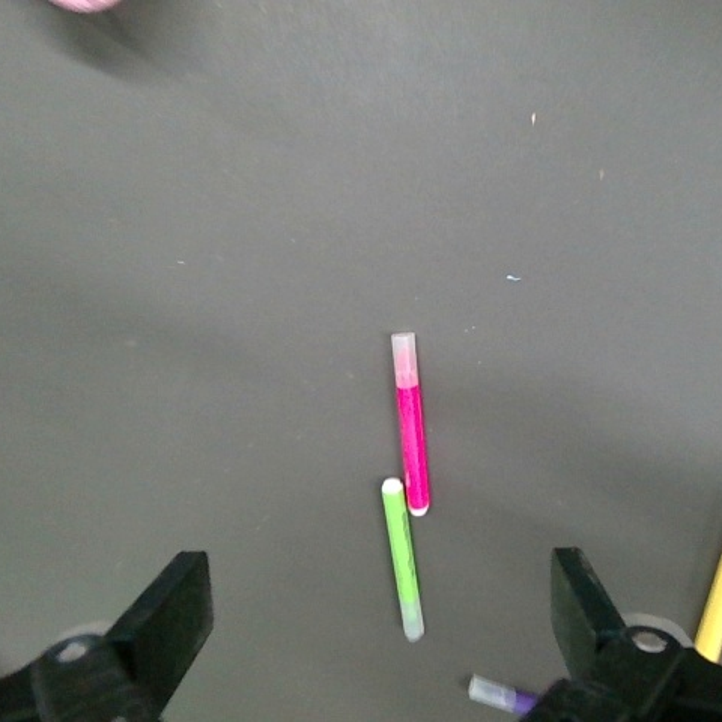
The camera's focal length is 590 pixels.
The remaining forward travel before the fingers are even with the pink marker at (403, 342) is 229 millimeters.
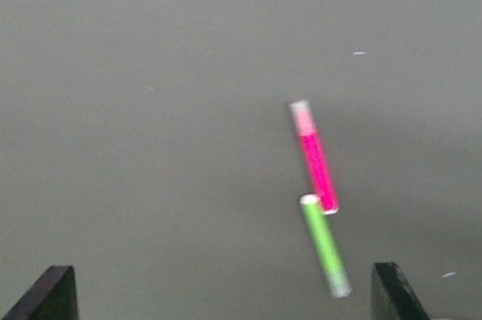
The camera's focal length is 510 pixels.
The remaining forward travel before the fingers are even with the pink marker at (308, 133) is 371 millimeters.
